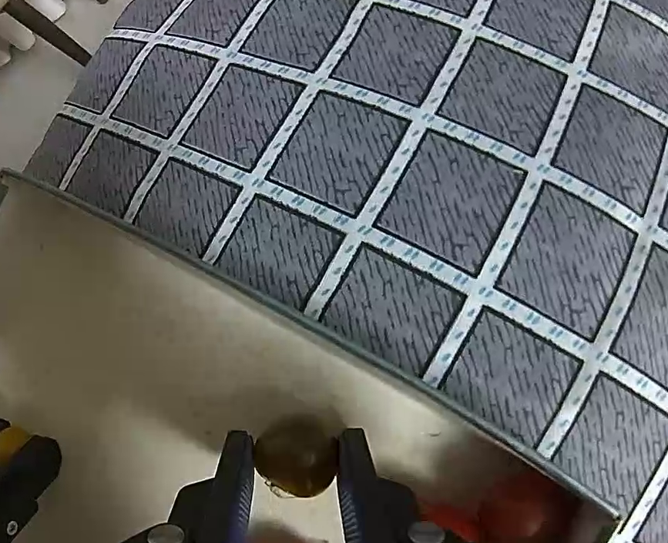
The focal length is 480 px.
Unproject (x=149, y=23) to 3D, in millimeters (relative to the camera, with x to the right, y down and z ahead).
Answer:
(-78, -112, 178)

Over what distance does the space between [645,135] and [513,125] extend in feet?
0.153

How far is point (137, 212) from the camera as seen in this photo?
0.158 meters

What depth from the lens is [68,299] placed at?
15.4 centimetres

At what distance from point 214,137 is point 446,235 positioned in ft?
0.280

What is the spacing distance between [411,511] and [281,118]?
4.93 inches

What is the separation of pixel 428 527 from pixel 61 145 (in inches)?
7.69

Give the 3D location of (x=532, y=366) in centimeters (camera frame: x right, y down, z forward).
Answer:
(5.5, 2.5, 12.1)

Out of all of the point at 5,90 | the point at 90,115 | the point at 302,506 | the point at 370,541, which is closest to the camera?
the point at 370,541

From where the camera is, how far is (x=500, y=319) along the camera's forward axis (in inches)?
4.95

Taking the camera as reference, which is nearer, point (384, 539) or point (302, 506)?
point (384, 539)

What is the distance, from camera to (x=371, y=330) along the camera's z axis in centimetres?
13.2

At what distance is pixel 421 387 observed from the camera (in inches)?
3.78

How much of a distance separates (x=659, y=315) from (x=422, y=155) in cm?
8.6

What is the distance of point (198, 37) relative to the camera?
169mm

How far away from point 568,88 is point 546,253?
0.059 metres

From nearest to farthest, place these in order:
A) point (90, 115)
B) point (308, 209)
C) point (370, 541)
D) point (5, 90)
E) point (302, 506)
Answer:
point (370, 541)
point (302, 506)
point (308, 209)
point (90, 115)
point (5, 90)

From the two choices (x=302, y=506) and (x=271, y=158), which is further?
(x=271, y=158)

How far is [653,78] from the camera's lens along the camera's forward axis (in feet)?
0.423

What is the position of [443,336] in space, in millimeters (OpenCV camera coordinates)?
(30, 17, 128)

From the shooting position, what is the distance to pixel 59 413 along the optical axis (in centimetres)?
14.4

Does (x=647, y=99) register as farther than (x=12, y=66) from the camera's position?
No

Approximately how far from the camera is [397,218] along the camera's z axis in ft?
0.453
